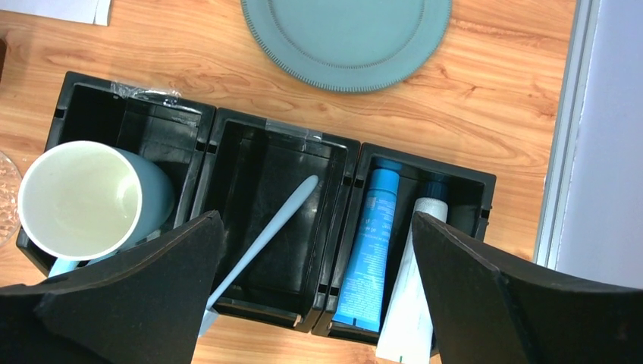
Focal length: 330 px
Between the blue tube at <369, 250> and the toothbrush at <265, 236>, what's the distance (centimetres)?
9.7 cm.
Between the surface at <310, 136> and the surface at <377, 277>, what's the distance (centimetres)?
14.2 cm.
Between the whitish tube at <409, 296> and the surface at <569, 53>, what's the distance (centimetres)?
33.9 cm.
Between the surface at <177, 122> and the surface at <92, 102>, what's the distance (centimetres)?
7.4 cm.
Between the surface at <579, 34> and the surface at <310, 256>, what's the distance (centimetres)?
41.7 cm.
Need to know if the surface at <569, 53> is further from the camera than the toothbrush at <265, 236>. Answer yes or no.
Yes.
